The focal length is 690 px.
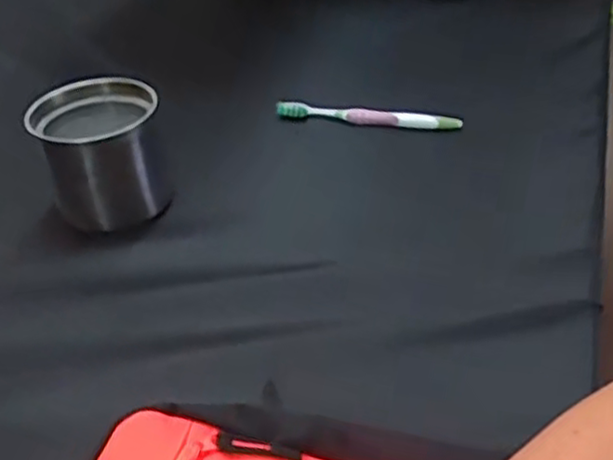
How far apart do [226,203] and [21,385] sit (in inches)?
14.49

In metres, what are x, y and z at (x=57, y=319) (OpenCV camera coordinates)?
(-0.181, 0.065, 0.511)

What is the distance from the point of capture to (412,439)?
0.383 m

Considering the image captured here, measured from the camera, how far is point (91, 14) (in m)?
1.125

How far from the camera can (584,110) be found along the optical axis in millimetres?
716

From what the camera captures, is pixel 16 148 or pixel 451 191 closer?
pixel 16 148

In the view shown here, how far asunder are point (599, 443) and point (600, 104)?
20.40 inches

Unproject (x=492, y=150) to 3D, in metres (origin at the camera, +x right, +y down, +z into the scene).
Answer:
(0.193, -0.082, 0.711)

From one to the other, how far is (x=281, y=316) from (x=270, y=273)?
45mm

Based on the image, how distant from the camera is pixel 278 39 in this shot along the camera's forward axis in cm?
125.4

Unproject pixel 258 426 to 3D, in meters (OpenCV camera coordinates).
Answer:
(-0.027, 0.109, 0.384)

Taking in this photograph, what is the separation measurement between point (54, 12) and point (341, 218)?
1.653 ft

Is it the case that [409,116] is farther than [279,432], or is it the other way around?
[409,116]

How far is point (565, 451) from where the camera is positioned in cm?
30.6

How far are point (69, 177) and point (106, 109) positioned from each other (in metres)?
0.074

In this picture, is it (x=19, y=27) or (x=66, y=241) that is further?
(x=19, y=27)

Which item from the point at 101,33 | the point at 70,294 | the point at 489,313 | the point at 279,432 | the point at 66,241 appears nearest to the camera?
the point at 279,432

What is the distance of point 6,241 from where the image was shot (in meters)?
0.588

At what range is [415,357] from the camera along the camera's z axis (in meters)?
0.458

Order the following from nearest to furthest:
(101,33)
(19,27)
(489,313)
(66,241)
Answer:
1. (489,313)
2. (66,241)
3. (19,27)
4. (101,33)

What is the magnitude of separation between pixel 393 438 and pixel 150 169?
0.328 metres

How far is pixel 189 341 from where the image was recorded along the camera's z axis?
481mm

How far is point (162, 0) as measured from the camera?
1.246 metres
